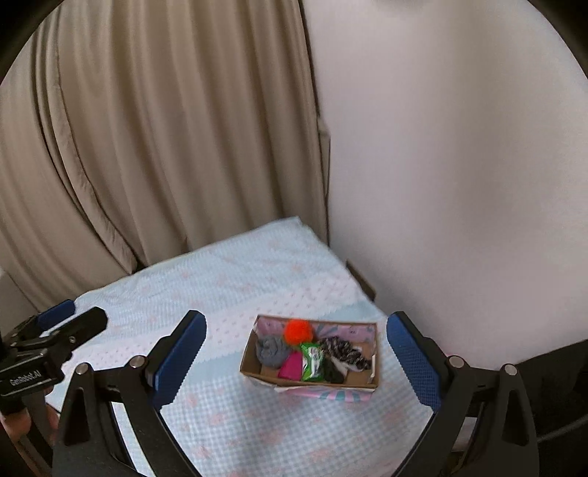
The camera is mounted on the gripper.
proximity winner the beige curtain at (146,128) vs the grey rolled cloth: the grey rolled cloth
farther object (the small open cardboard box | the orange pompom): the orange pompom
width of the orange pompom: 7.3 centimeters
straight-line distance the light blue checked cover at (228,278) to the orange pompom at (298,331): 42.8 centimeters
